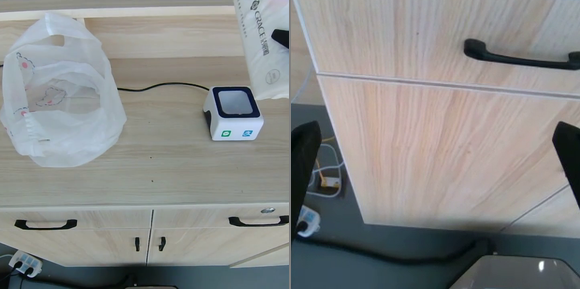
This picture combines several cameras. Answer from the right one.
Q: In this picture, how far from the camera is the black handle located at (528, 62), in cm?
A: 29.7 cm
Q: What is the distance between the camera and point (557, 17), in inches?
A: 10.7 in
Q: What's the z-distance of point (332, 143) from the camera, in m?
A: 1.088 m
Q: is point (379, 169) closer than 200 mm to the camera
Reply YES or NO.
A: NO
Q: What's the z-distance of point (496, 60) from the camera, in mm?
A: 294 mm
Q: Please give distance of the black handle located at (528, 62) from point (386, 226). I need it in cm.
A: 82.1 cm
